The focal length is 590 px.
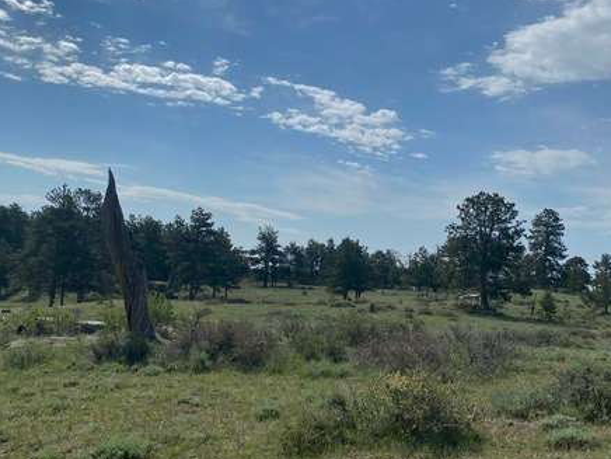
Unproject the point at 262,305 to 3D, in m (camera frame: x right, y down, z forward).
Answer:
(-3.81, 6.80, 52.29)

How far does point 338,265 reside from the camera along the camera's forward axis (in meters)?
61.4

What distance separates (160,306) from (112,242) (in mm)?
3687

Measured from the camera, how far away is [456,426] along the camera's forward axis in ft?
29.4

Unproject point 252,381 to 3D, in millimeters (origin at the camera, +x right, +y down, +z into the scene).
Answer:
(-1315, 3801, 14628)

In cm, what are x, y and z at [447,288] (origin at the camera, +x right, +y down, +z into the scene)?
(1351, 563, 5539)

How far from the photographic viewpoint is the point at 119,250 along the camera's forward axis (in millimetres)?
20663

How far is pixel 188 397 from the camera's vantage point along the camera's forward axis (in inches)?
486

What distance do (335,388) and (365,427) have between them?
3635 mm

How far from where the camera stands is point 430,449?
8.37 metres

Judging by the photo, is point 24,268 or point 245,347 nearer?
point 245,347

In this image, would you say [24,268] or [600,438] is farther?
[24,268]

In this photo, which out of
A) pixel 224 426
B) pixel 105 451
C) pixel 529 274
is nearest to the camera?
pixel 105 451

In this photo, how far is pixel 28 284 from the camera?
189 feet

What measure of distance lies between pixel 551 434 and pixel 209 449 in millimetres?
5213

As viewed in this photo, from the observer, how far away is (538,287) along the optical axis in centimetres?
7935

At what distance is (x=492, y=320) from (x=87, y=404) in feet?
116

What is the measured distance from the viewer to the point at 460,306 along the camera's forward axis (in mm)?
53165

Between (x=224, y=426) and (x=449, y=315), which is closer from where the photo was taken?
(x=224, y=426)

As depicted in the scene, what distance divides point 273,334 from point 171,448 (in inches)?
459

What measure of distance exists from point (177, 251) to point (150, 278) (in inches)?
444

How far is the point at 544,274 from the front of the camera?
257 feet

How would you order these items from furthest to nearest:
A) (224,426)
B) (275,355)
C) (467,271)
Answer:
(467,271) → (275,355) → (224,426)
